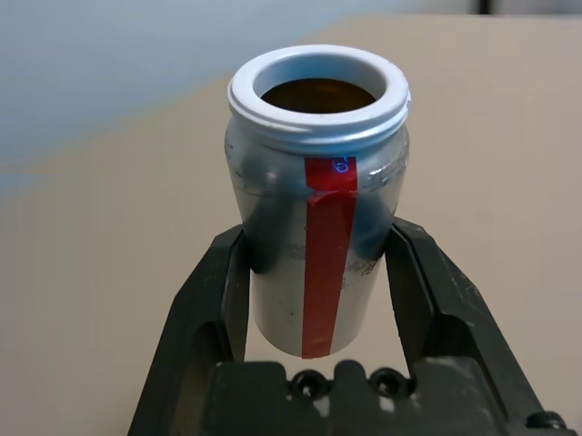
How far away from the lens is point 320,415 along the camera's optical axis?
0.055 meters

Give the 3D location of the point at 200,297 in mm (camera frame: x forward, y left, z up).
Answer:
(84, 22, -18)

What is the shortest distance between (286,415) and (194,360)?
26mm

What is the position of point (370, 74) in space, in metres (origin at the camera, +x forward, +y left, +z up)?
(0.091, -0.020, 0.037)

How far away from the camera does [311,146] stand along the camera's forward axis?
0.247 ft

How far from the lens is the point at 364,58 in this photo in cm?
9.2

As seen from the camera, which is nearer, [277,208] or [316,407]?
[316,407]

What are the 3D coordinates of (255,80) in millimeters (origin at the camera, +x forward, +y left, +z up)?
(89, 9, 34)

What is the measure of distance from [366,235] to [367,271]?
19 mm

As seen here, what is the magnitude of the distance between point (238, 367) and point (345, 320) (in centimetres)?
6.6

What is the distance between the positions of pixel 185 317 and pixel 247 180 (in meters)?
0.034

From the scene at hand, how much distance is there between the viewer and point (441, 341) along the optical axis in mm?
79

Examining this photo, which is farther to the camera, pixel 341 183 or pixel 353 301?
pixel 353 301

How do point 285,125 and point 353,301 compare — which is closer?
point 285,125

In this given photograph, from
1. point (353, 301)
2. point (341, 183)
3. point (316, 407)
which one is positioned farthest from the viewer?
point (353, 301)

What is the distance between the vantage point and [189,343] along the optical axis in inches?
2.85

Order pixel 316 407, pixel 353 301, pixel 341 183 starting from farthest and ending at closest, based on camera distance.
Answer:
pixel 353 301, pixel 341 183, pixel 316 407

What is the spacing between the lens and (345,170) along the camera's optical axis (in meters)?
0.079

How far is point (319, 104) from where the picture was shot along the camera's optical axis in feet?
0.338

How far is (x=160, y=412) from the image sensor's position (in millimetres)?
61

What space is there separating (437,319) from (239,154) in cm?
5.8

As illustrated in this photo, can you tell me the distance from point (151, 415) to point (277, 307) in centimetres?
6.0

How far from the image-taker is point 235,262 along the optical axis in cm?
9.7
